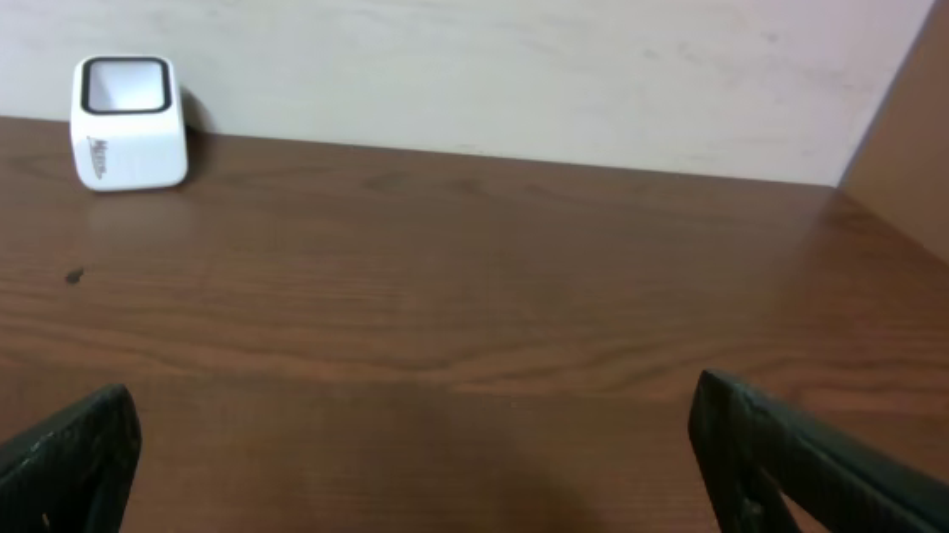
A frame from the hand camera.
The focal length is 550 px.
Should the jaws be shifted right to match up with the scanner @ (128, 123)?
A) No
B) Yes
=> A
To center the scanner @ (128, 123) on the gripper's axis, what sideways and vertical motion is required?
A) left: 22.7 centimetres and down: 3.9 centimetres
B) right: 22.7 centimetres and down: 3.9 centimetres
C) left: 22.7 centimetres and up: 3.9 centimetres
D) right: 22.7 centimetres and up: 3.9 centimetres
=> A
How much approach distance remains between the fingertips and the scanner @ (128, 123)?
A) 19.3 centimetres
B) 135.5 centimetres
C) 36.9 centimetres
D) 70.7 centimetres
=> C
